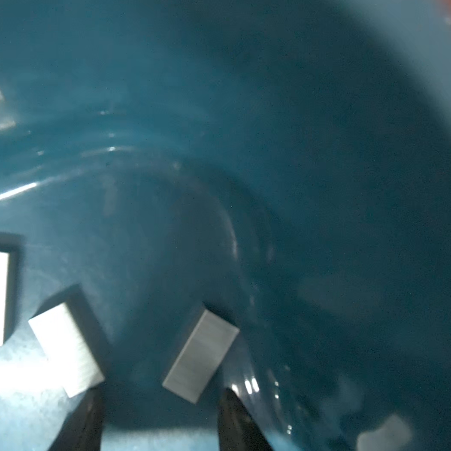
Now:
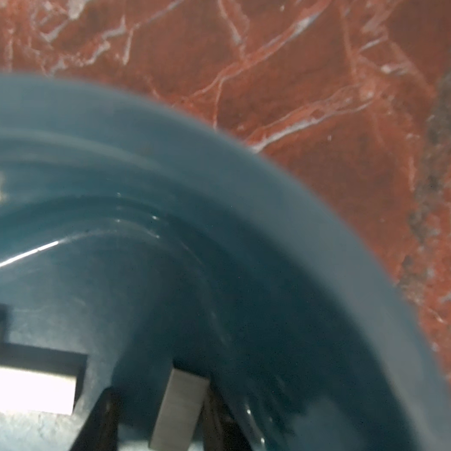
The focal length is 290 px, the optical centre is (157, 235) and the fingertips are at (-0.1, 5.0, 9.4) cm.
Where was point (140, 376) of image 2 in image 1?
[156, 323]
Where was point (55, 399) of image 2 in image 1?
[67, 339]
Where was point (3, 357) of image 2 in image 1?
[15, 292]
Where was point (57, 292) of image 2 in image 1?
[71, 228]
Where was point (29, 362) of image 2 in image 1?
[40, 301]
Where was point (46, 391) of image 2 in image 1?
[59, 331]
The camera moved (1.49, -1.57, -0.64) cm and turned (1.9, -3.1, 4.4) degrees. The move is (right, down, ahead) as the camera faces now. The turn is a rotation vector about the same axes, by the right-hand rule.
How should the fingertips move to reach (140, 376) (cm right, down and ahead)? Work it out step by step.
Same point in image 1: (156, 323)
Lens distortion: small
Without the rotation = (156, 323) rotated by (-1.9, 3.1, -4.4) degrees = (179, 333)
Shift in y = 333 − 376 = -43 px
Pixels from centre = 333 − 235 = 98 px
Depth = (focal length × move down − pixels from centre × move ahead) / shift = (290 × (-1.57) − 98 × (-0.64)) / (-43) = (-455.3 − (-62.72)) / (-43) = -392.58 / (-43) = 9.1 cm
Right of the camera ≈ -0.5 cm
Down from the camera ≈ 4.2 cm
From the fingertips = (right, down, depth) − fingertips = (-0.5, 4.2, 9.1) − (-0.1, 5.0, 9.4) = (-0.4, -0.8, -0.3) cm
If I closed now, would that point be between the fingertips? yes
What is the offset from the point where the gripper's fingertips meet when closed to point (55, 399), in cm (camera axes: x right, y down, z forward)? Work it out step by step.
Same point in image 1: (67, 339)
Lens distortion: small, but non-square pixels can throw off triangulation
Estimated depth ≈ 9.0 cm
Right of the camera ≈ -3.2 cm
Down from the camera ≈ 4.8 cm
From the fingertips = (right, down, depth) − fingertips = (-3.2, 4.8, 9.0) − (-0.1, 5.0, 9.4) = (-3.1, -0.2, -0.4) cm
If I closed now, would that point be between the fingertips? maybe
